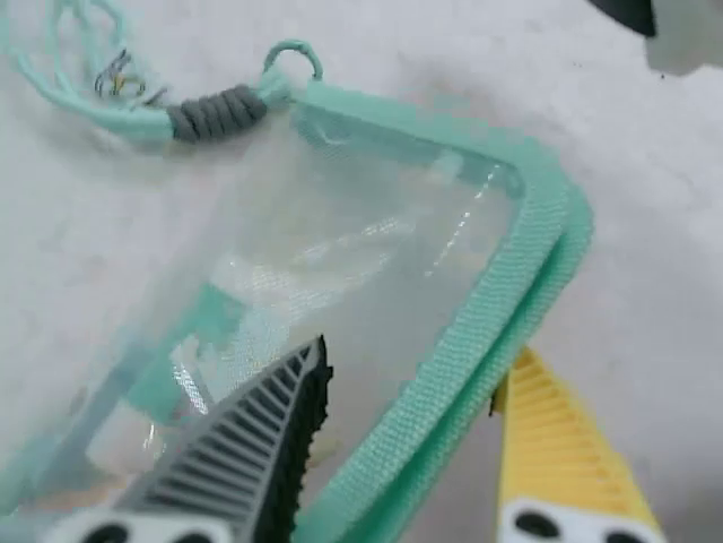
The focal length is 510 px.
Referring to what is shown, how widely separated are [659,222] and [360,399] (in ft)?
0.44

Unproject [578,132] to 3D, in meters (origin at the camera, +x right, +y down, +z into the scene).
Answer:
(0.091, -0.059, 0.216)

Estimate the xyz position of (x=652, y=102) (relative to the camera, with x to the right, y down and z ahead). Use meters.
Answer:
(0.122, -0.072, 0.217)

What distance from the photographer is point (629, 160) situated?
21.0 cm

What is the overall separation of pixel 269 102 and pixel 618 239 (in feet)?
0.52

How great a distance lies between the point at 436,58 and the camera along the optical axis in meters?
0.23

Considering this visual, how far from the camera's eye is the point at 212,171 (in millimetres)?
227

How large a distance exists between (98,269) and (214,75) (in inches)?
4.00

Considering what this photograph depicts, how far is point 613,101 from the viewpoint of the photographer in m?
0.22

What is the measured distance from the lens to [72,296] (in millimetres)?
218

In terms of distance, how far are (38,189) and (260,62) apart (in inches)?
4.50

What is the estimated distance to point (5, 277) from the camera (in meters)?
0.22

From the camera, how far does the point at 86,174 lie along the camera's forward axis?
8.95 inches

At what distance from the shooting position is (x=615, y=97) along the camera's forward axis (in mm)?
219

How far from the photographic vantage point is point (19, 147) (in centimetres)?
23.5

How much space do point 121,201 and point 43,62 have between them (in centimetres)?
8.6

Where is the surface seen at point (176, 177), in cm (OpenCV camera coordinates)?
(-8.3, -4.2, 22.6)

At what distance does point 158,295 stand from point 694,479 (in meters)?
0.22
